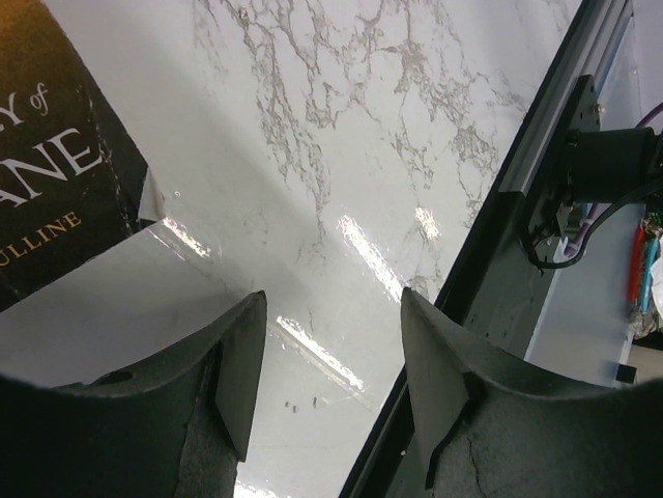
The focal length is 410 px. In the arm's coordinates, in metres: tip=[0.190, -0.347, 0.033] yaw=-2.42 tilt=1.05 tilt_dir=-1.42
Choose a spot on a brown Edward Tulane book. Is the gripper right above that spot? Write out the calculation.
Brown Edward Tulane book: at (73, 166)
Going straight down, the gripper lands at: (291, 293)
Error right in the picture ≈ -0.083 m
Error up in the picture ≈ 0.041 m
Picture right, in the arm's axes = (cos(yaw), sin(yaw)) = (cos(-2.42), sin(-2.42)) = (-0.751, -0.661)
Picture up, in the arm's axes = (-sin(yaw), cos(yaw)) = (0.661, -0.751)
Move = error right × picture right + error up × picture up = -0.083 × (-0.751, -0.661) + 0.041 × (0.661, -0.751) = (0.089, 0.024) m
Target = tip + move = (0.190, -0.347) + (0.089, 0.024) = (0.279, -0.323) m
Length of the move = √(0.089² + 0.024²) = 0.092 m
Lined up (within 0.02 m)? 0.092 ≥ 0.02, so no
